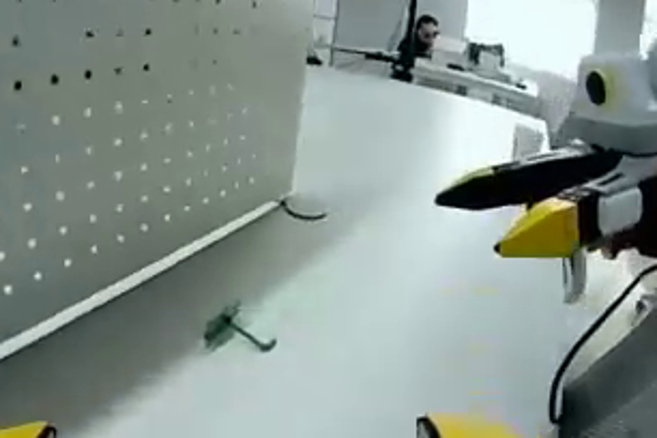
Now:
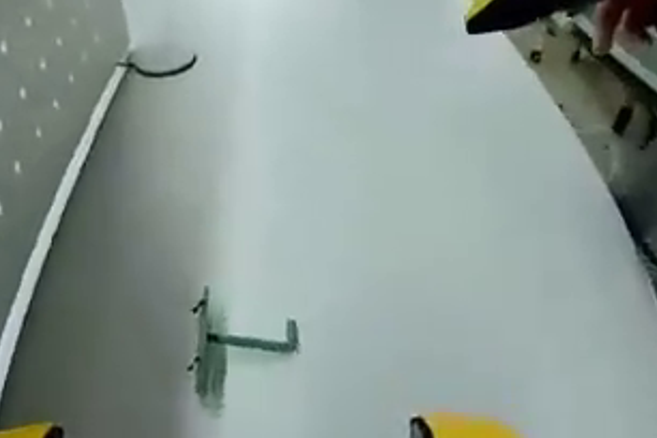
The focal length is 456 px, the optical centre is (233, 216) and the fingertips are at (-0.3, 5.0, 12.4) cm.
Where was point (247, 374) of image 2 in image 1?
[237, 346]
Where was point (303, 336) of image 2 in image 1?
[279, 348]
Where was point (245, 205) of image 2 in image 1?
[296, 287]
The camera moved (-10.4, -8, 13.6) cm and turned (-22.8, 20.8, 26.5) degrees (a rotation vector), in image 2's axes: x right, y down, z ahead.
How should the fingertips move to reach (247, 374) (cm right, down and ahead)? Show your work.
Match in image 1: (237, 346)
Lens distortion: small
Corrected for the turn = (237, 346) rotated by (22.8, -20.8, -26.5) degrees = (89, 191)
Disparity in y = 191 - 374 = -183 px
Pixels from centre = 191 - 216 = -25 px
Depth = (focal length * move down - pixels from centre * move ahead) / disparity = (456 * (-8) - (-25) * 13.6) / (-183) = (-3648 - (-340)) / (-183) = -3308 / (-183) = 18.1 cm
Right of the camera ~ 0.6 cm
Down from the camera ~ 6.6 cm
Offset = (right, down, depth) - fingertips = (0.6, 6.6, 18.1) - (-0.3, 5.0, 12.4) = (0.9, 1.6, 5.7) cm
Would closing now pinch that exact spot? no
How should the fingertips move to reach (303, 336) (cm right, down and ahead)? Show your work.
Match in image 1: (279, 348)
Lens distortion: small
Corrected for the turn = (279, 348) rotated by (22.8, -20.8, -26.5) degrees = (128, 172)
Disparity in x = 128 - 303 = -175 px
Pixels from centre = 128 - 233 = -105 px
Depth = (focal length * move right - pixels from centre * move ahead) / disparity = (456 * (-10.4) - (-105) * 13.6) / (-175) = (-4742.4 - (-1428)) / (-175) = -3314.4 / (-175) = 18.9 cm
Right of the camera ~ 3.0 cm
Down from the camera ~ 5.1 cm
Offset = (right, down, depth) - fingertips = (3.0, 5.1, 18.9) - (-0.3, 5.0, 12.4) = (3.3, 0.1, 6.5) cm
Would closing now pinch that exact spot? no
